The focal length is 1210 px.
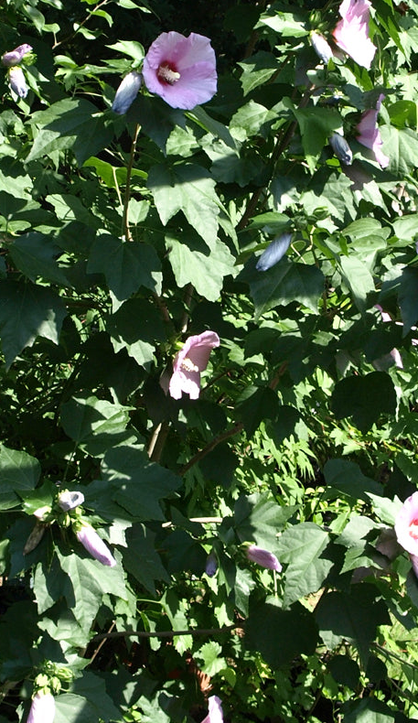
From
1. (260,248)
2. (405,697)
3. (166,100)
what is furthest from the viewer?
(405,697)

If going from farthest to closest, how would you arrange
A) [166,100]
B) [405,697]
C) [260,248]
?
[405,697], [260,248], [166,100]

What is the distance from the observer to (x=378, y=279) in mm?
1915

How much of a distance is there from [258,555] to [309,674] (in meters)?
0.76

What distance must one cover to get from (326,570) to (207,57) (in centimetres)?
80

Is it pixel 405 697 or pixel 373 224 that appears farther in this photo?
pixel 405 697

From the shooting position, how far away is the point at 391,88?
2.18m

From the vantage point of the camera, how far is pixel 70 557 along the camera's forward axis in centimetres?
159

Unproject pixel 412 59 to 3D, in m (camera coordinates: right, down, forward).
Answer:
(0.51, -0.76, 3.03)

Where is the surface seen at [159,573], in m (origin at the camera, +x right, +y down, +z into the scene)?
(-0.07, 0.30, 1.75)

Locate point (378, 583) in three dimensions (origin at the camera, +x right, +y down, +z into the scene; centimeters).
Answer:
(26, 34, 196)

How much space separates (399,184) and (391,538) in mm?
585

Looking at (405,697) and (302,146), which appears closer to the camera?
(302,146)

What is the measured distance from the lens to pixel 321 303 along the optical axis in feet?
6.51

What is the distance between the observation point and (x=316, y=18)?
5.87 ft

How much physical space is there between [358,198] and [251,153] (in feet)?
0.70

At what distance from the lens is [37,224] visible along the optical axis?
1.83 metres

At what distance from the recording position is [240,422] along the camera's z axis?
2.02 metres

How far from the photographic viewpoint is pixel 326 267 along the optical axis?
1.91m

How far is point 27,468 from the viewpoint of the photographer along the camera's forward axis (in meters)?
1.65

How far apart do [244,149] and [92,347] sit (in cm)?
39

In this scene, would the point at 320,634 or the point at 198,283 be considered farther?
the point at 320,634

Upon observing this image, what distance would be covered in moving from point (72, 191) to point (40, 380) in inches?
20.0
